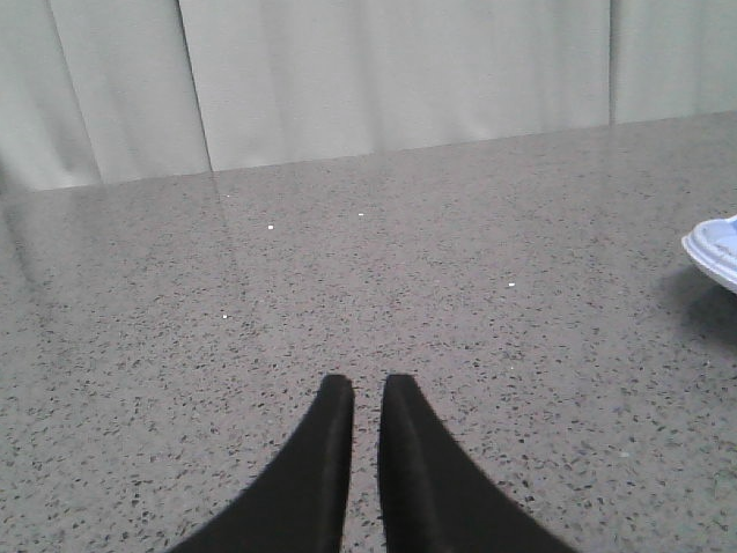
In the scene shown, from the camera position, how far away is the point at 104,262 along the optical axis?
16.72 inches

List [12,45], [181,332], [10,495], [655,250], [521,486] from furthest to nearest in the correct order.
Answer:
[12,45], [655,250], [181,332], [10,495], [521,486]

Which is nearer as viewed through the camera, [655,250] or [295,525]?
[295,525]

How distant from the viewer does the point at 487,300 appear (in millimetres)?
312

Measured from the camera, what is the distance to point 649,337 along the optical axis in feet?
0.874

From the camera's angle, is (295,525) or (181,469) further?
(181,469)

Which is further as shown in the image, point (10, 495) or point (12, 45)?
point (12, 45)

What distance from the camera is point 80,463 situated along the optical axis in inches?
9.28

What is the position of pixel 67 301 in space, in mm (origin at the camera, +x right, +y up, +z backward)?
(-194, -16, -371)

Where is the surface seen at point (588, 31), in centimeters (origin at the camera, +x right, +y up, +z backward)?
(22.4, 24.9, -57.6)

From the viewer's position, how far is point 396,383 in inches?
4.26

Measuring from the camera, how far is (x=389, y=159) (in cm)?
59.0

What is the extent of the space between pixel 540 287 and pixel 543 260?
33mm

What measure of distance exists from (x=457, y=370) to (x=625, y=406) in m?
0.069

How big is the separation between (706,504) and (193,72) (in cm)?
55.4

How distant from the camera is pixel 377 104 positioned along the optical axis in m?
0.614

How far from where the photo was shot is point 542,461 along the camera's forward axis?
0.209m

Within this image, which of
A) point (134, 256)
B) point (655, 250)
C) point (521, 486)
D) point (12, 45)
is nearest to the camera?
point (521, 486)

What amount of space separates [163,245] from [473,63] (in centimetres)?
36.6

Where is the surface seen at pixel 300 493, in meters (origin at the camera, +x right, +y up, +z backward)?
(-0.009, -0.027, -0.073)

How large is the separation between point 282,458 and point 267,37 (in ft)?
1.789

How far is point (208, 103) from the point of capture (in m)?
0.585

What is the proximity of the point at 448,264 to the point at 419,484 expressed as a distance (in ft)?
0.934
